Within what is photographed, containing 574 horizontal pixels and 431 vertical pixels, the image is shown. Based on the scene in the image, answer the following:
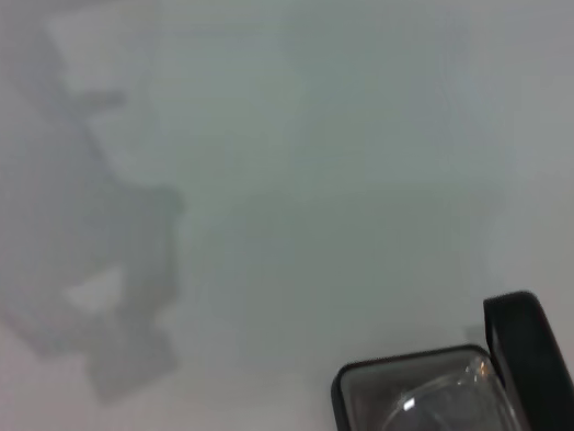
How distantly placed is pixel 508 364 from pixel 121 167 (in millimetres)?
188

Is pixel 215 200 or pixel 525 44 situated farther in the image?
pixel 525 44

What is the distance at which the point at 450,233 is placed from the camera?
0.314 m

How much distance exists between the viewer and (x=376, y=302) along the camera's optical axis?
29.0cm

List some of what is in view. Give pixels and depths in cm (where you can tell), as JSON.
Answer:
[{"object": "case", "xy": [346, 385], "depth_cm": 25.9}, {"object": "clear glasses", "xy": [443, 416]}]

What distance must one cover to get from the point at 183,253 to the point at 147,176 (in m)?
0.043

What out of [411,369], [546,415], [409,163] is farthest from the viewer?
[409,163]

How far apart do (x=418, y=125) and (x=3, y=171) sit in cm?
20.0

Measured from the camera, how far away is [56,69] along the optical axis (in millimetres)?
325

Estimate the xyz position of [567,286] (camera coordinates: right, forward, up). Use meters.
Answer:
(0.131, 0.309, -0.033)

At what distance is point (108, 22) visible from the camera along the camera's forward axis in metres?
0.345

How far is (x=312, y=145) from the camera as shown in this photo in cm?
32.7

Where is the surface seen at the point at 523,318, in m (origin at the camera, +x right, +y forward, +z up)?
(0.075, 0.210, -0.032)

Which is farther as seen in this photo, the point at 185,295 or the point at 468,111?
the point at 468,111

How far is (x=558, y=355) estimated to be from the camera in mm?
203

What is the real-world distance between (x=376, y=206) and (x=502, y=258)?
63 mm

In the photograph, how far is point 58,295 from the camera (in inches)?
10.69

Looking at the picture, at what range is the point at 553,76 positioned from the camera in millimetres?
376
